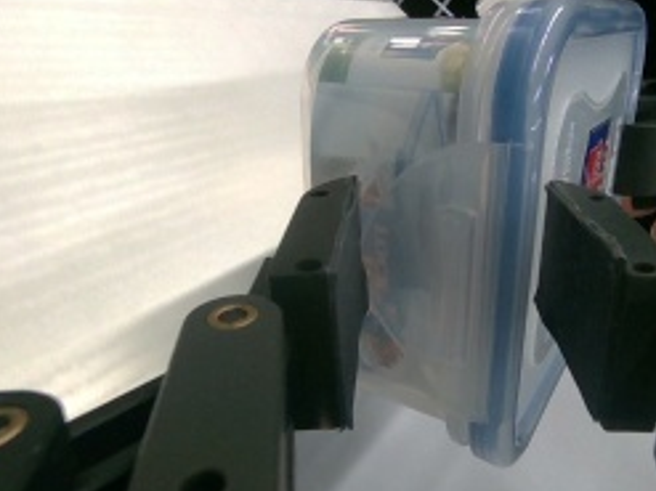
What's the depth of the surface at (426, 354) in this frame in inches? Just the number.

5.2

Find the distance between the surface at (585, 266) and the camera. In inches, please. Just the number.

3.3

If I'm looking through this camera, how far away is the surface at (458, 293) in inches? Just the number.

4.7

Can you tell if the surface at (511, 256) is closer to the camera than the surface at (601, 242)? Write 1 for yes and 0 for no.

0

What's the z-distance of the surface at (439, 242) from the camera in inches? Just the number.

4.6

